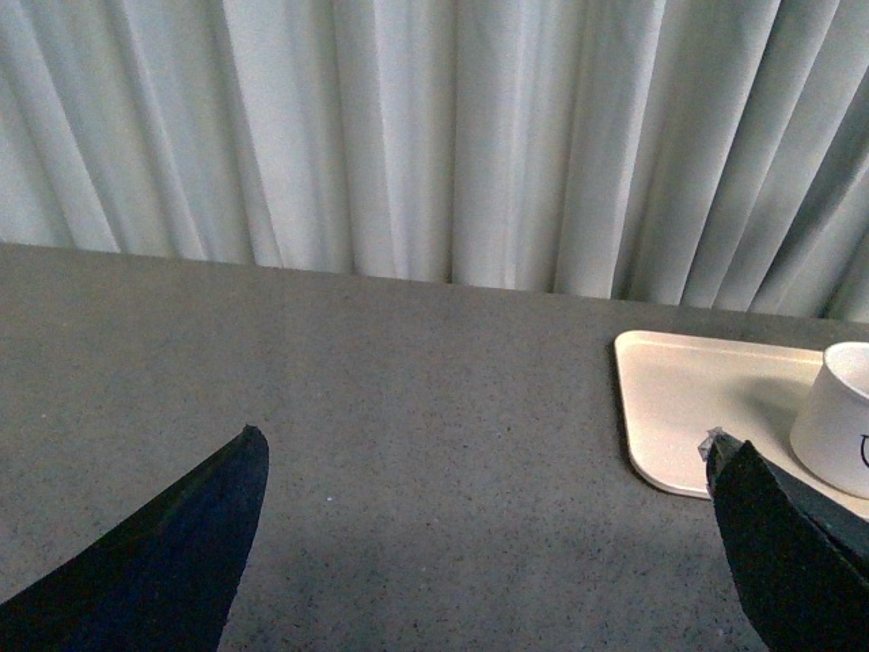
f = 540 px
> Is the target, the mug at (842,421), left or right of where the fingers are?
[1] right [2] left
[1]
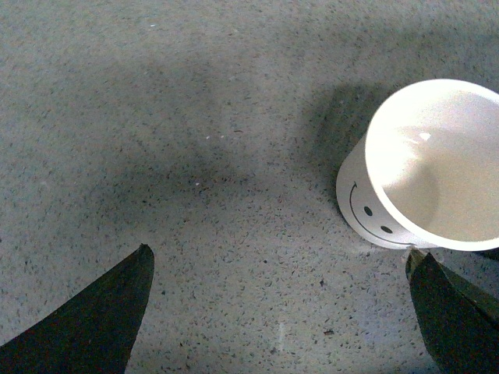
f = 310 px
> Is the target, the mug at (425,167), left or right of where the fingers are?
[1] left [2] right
[2]
